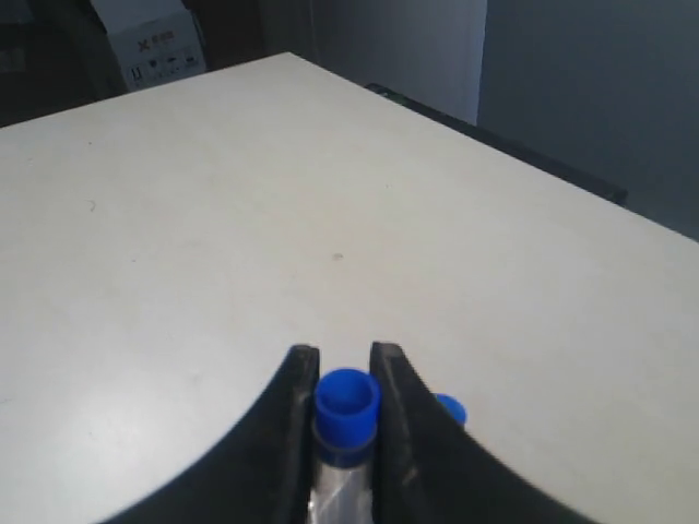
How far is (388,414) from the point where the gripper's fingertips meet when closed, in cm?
3.2

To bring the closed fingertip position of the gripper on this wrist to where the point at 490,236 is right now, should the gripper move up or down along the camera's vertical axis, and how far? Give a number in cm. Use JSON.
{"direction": "up", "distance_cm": 3.4}

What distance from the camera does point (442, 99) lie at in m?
1.029

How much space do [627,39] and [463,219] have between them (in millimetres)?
439

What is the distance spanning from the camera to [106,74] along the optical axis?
1375mm

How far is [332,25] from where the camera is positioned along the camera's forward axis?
4.210 feet

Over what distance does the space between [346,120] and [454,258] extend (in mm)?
238

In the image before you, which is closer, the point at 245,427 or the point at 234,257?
the point at 245,427

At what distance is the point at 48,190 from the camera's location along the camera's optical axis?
1.532 feet

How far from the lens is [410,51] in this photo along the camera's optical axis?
41.87 inches

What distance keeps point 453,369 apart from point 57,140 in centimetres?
46.6

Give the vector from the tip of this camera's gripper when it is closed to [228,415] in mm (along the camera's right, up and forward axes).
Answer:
(-60, -57, 153)

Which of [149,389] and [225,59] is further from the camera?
[225,59]

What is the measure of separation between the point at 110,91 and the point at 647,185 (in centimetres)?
126.7

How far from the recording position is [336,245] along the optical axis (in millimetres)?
380

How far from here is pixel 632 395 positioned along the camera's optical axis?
269 mm

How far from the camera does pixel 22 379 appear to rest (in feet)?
0.989

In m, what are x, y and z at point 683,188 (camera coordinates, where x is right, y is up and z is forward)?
(0.423, 0.064, 0.686)

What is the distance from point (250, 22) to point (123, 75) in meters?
0.438

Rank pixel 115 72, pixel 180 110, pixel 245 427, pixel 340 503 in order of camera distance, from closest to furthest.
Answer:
1. pixel 245 427
2. pixel 340 503
3. pixel 180 110
4. pixel 115 72

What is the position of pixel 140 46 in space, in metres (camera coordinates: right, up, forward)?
(-0.486, 0.450, 1.270)

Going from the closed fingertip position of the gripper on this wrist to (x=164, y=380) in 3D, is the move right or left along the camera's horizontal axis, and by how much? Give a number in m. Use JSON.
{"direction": "left", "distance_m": 0.099}

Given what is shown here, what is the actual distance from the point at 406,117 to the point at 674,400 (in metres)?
0.357

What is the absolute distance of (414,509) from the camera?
0.063 metres

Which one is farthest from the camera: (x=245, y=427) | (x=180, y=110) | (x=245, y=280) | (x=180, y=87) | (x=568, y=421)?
(x=180, y=87)

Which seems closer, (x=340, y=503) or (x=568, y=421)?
(x=340, y=503)

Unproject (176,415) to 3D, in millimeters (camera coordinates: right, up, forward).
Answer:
(-87, -90, 276)
